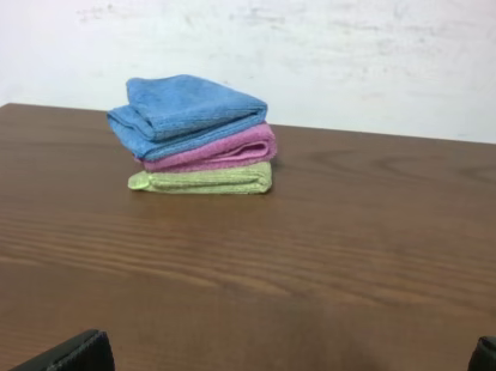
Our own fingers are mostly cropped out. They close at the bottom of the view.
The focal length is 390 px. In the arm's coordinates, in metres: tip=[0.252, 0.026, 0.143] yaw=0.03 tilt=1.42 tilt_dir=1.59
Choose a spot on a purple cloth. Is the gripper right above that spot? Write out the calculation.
Purple cloth: at (246, 148)
Going straight down, the gripper lands: below the picture
Offset right in the picture: about -0.043 m
Offset up in the picture: about 0.356 m
Picture right, in the arm's axes = (cos(yaw), sin(yaw)) = (cos(0.03), sin(0.03)) = (1.000, 0.030)
Picture up, in the arm's axes = (-sin(yaw), cos(yaw)) = (-0.030, 1.000)
Move = offset right * picture right + offset up * picture up = -0.043 * (1.000, 0.030) + 0.356 * (-0.030, 1.000) = (-0.054, 0.355) m
Target = tip + move = (0.252, 0.026) + (-0.054, 0.355) = (0.198, 0.381) m
Length of the move = sqrt((-0.054)^2 + 0.355^2) = 0.359 m
Lined up (within 0.02 m)? 0.359 >= 0.02, so no
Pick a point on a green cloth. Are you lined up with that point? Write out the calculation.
Green cloth: at (246, 180)
Going straight down, the gripper lands: below the picture
Offset right in the picture: about -0.040 m
Offset up in the picture: about 0.317 m
Picture right, in the arm's axes = (cos(yaw), sin(yaw)) = (cos(0.03), sin(0.03)) = (1.000, 0.030)
Picture up, in the arm's axes = (-sin(yaw), cos(yaw)) = (-0.030, 1.000)
Move = offset right * picture right + offset up * picture up = -0.040 * (1.000, 0.030) + 0.317 * (-0.030, 1.000) = (-0.050, 0.316) m
Target = tip + move = (0.252, 0.026) + (-0.050, 0.316) = (0.202, 0.342) m
Length of the move = sqrt((-0.050)^2 + 0.316^2) = 0.320 m
Lined up (within 0.02 m)? 0.320 >= 0.02, so no
